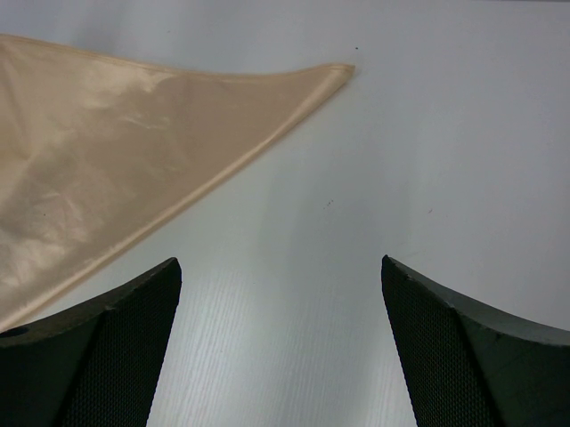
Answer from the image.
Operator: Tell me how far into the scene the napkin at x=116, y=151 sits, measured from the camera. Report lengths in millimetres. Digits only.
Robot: 454
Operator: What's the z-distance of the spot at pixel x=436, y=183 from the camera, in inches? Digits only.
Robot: 14.5
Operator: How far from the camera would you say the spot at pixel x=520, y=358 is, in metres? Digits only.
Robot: 0.061
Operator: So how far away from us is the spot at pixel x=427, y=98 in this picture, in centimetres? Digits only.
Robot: 39.3
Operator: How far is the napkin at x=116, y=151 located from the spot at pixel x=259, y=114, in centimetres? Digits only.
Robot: 19.7
